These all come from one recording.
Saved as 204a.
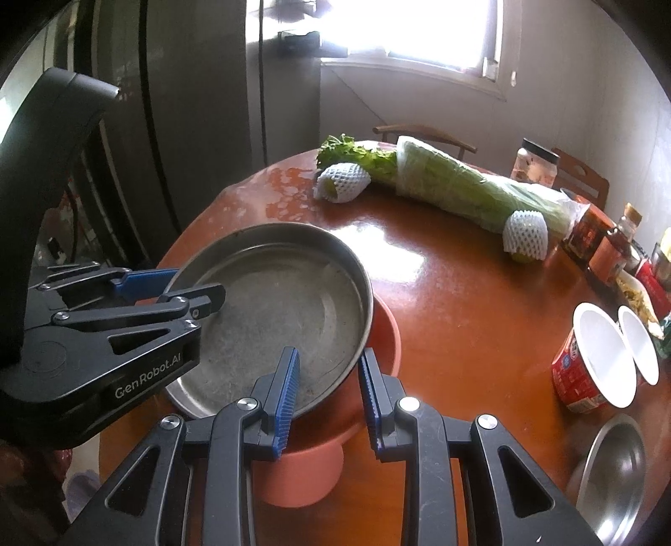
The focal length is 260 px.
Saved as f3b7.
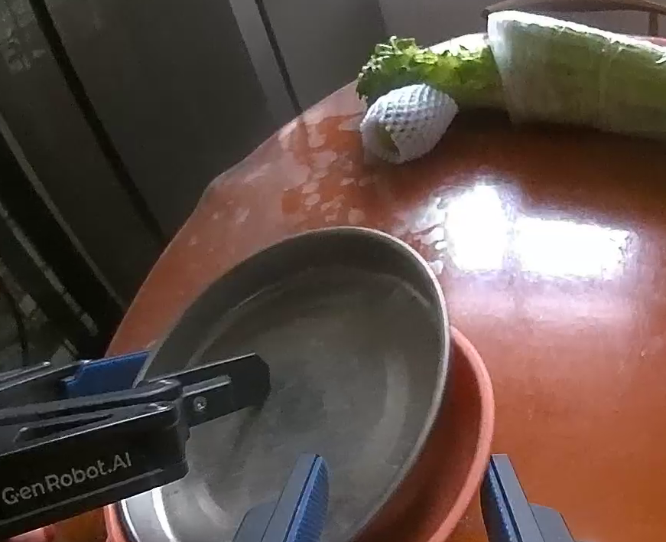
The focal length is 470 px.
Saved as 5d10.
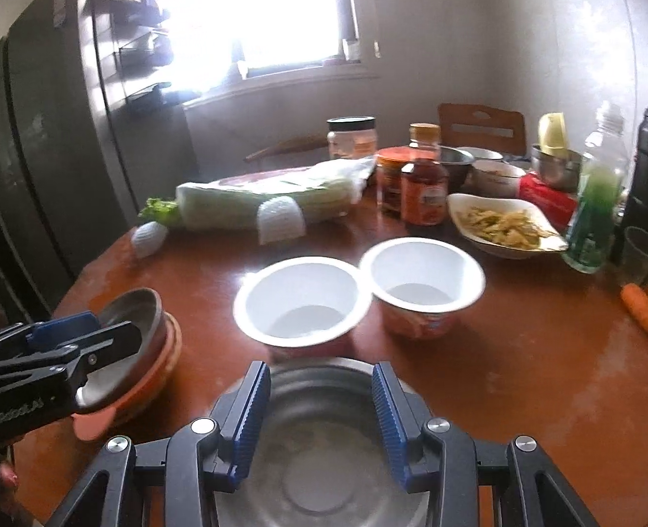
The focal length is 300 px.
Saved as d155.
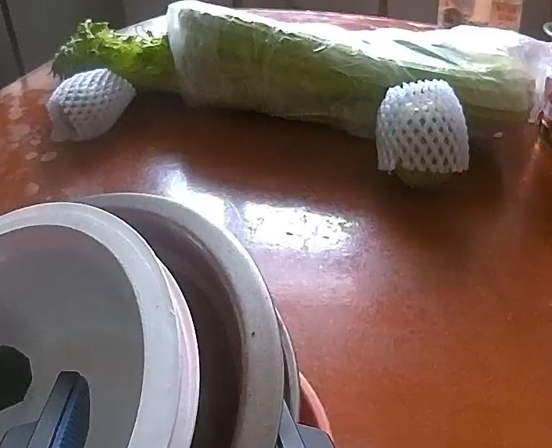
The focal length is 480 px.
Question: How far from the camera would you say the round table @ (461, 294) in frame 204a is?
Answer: About 22.6 centimeters.

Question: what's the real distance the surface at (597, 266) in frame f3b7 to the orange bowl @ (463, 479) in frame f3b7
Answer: roughly 14.9 centimeters

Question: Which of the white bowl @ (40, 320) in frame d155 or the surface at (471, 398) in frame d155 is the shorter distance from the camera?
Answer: The white bowl @ (40, 320) in frame d155, it seems.

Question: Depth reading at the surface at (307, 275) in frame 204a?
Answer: The depth is 16.9 centimeters.

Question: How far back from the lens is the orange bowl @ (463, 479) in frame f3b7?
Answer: 10.8 centimeters.

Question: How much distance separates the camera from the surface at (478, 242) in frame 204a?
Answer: Maybe 29.0 centimeters.

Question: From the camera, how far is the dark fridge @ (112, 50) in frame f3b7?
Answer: It's 81.0 centimeters away.

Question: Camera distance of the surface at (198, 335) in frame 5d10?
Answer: It's roughly 28.3 centimeters from the lens.

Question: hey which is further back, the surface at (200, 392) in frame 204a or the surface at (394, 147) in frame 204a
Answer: The surface at (394, 147) in frame 204a, it's more distant.

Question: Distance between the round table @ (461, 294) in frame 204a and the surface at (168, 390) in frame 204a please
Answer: Looks like 24.7 centimeters.

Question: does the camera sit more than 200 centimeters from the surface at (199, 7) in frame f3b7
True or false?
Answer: False.

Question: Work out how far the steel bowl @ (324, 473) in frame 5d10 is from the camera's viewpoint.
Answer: Its depth is about 16.0 centimeters.

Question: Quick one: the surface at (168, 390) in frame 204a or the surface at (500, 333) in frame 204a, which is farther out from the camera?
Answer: The surface at (500, 333) in frame 204a is deeper.

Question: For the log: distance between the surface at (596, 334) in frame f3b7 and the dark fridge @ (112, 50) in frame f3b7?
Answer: Around 97.7 centimeters.

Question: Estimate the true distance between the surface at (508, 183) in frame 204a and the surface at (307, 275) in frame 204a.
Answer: I'd say 32.4 centimeters.

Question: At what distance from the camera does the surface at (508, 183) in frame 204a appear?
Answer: Close to 28.2 centimeters.

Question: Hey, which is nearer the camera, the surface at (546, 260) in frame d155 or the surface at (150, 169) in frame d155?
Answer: The surface at (546, 260) in frame d155 is closer to the camera.

